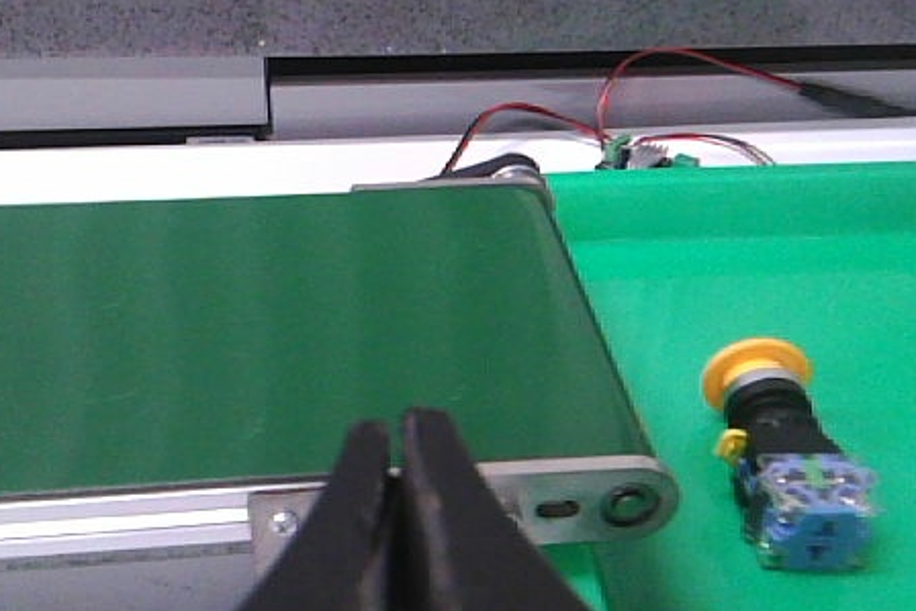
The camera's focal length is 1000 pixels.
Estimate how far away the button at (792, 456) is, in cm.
34.0
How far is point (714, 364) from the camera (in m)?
0.363
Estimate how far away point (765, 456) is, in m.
0.316
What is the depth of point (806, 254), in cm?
46.0
